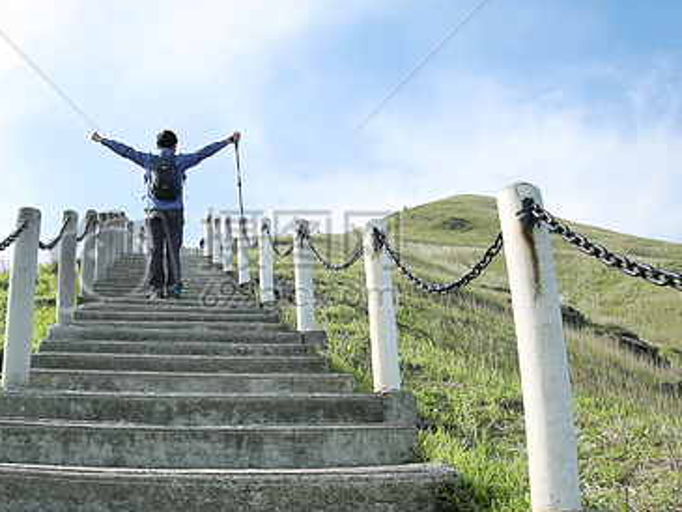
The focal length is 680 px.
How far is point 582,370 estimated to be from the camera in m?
6.08

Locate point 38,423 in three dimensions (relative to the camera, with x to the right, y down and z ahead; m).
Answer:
(-1.81, 1.01, 3.80)

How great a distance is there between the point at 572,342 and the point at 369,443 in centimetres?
416

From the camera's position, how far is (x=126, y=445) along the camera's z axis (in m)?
3.81

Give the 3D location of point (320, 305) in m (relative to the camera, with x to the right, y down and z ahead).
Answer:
(-0.34, 0.70, 9.25)

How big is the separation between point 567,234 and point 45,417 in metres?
3.39

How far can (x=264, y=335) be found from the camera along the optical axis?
23.0 feet

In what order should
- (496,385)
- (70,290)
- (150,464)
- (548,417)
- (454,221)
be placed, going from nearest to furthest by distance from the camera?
(548,417), (150,464), (496,385), (70,290), (454,221)

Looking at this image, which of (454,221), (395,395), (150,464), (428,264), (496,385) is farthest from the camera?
(454,221)

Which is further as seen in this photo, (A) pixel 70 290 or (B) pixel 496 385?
(A) pixel 70 290

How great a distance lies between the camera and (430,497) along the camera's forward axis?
353cm

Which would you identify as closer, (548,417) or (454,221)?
(548,417)

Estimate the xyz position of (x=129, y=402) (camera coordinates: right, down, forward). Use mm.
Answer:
(-1443, 1009, 4436)

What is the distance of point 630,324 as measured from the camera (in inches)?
399

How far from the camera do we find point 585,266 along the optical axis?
15872 mm

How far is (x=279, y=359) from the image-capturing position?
6029 mm

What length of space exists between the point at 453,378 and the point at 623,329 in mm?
4712

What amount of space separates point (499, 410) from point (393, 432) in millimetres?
1238

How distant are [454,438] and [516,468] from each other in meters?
0.67

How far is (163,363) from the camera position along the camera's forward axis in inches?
226

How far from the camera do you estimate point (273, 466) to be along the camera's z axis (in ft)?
13.1

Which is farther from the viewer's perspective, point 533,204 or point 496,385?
point 496,385

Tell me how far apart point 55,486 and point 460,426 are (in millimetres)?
2749
